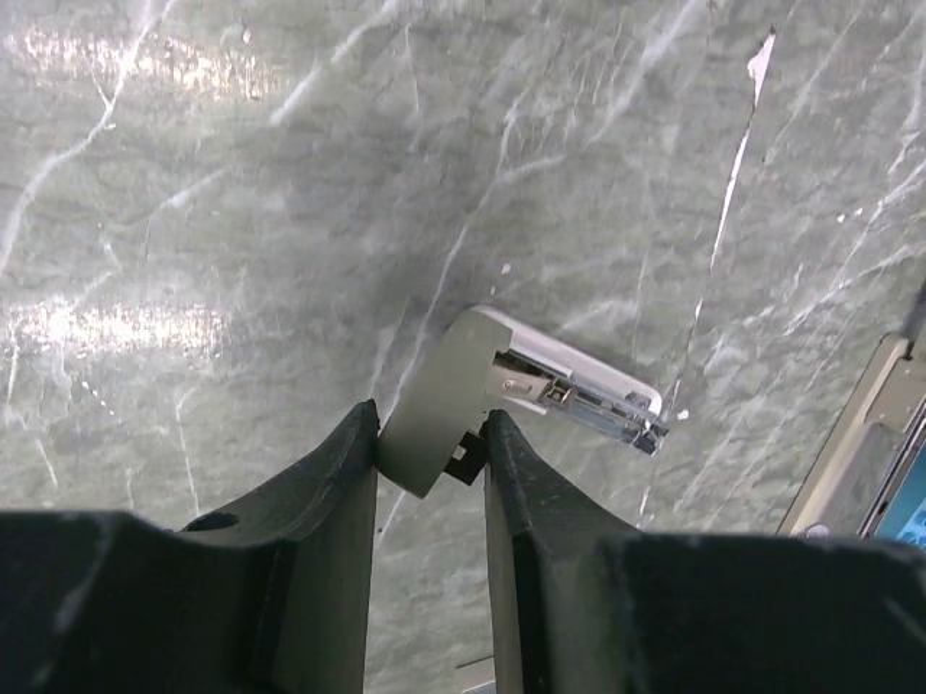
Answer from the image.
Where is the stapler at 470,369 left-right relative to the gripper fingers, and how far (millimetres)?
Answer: Right: 8mm.
